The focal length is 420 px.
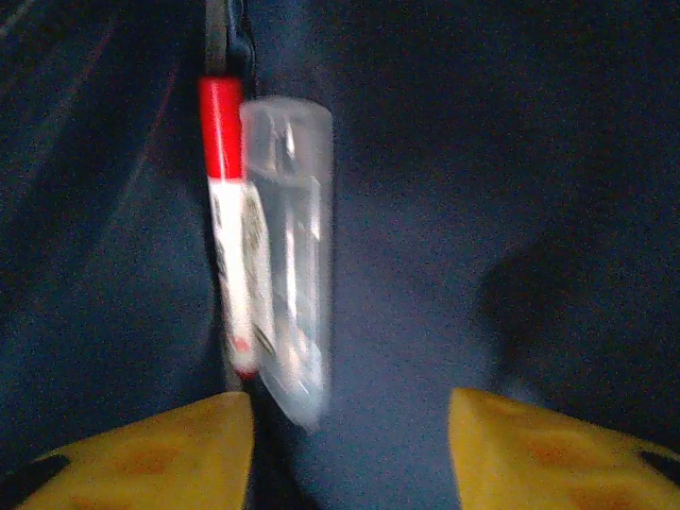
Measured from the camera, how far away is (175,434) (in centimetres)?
7.2

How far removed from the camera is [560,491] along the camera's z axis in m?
0.055

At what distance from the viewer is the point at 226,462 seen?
7.7cm

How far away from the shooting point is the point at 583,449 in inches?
2.63

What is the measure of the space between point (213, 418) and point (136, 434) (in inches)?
0.51

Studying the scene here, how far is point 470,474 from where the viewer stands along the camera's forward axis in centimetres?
8.0

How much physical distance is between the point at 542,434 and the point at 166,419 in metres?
0.066

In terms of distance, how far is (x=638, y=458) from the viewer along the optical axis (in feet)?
0.201

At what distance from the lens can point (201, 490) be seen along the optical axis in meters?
0.065

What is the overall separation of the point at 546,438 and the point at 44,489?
7.6 centimetres

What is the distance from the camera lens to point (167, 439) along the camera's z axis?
0.232 ft

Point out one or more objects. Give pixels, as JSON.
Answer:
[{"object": "marker pen", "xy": [228, 213]}]

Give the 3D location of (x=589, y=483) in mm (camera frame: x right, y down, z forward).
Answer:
(34, 31, 57)

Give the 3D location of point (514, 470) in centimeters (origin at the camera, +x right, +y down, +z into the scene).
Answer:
(2.5, 3.0, 6.0)
